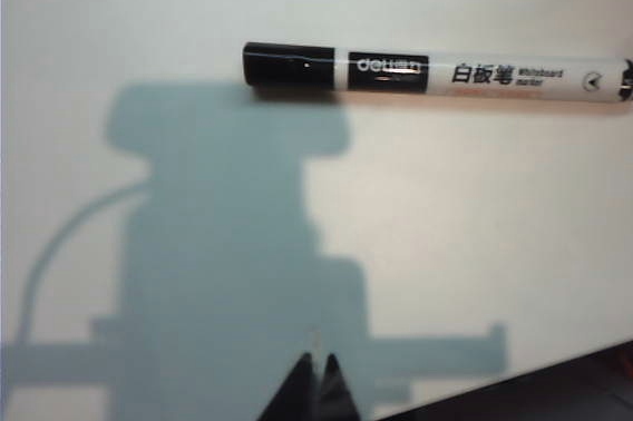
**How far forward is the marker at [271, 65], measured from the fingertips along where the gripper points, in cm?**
10.3

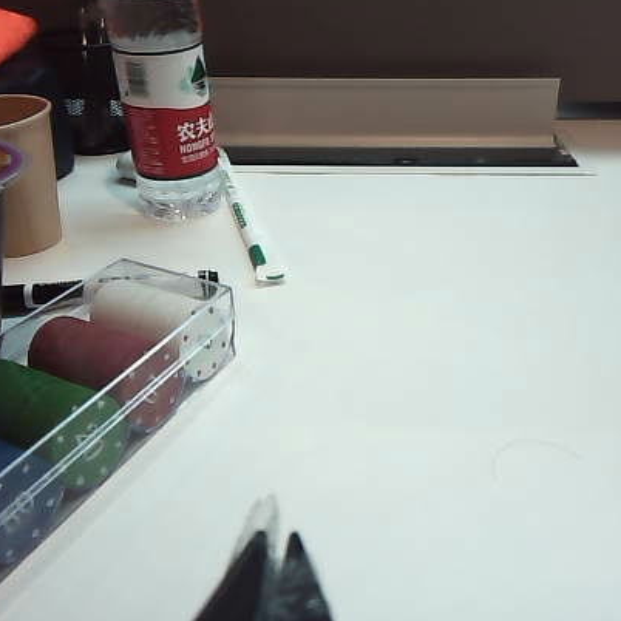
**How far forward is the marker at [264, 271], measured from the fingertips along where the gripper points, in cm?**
33.4

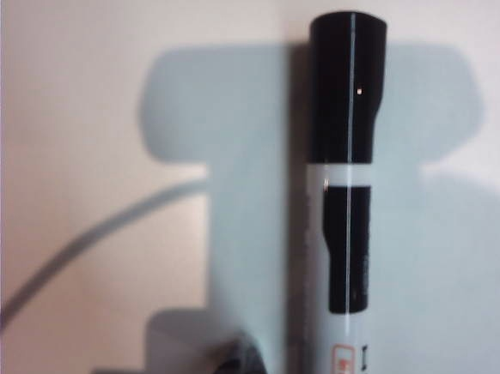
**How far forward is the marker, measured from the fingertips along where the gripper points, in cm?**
2.3

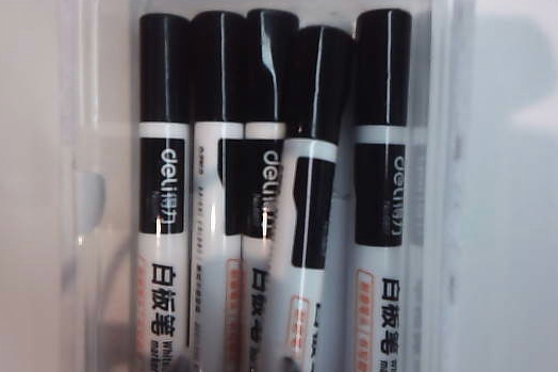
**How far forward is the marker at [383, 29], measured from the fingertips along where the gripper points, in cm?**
6.8

